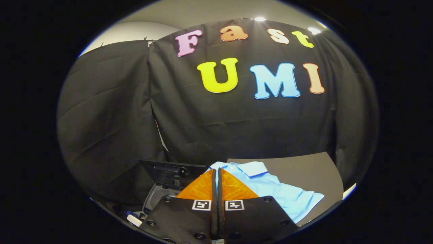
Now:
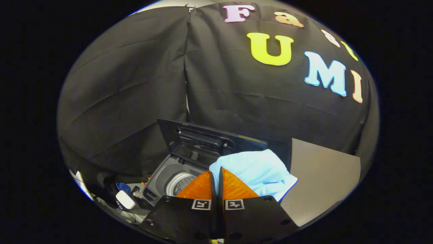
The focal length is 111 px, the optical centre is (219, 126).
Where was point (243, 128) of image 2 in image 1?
[216, 152]
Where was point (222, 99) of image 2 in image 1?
[193, 134]
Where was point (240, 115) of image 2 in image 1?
[210, 142]
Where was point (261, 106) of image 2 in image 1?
[224, 132]
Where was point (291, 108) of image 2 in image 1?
[247, 127]
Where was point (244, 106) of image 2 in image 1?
[210, 135]
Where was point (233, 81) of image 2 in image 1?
[197, 118]
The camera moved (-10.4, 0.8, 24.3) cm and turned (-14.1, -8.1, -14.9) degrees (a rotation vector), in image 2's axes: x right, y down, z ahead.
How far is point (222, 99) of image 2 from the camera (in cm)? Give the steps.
Same point in image 1: (193, 134)
Lens distortion: too large to triangulate
Depth: about 79.2 cm
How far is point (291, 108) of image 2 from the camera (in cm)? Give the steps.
Same point in image 1: (247, 127)
Lens distortion: too large to triangulate
Depth: about 64.3 cm
